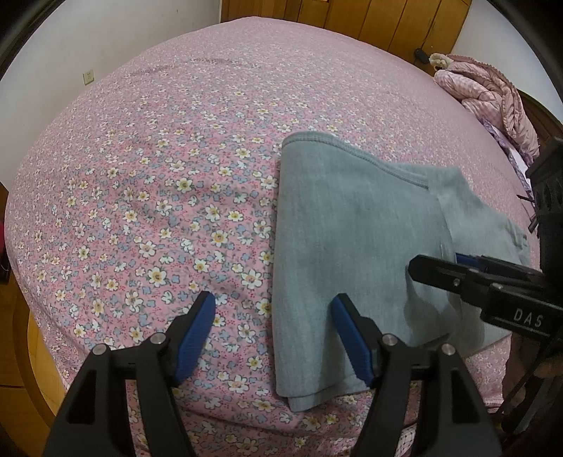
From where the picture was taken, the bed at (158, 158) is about 147 millimetres away.
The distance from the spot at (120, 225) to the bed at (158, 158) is 62 millimetres.
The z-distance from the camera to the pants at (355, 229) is 128 millimetres.
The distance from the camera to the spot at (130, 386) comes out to 83 millimetres.
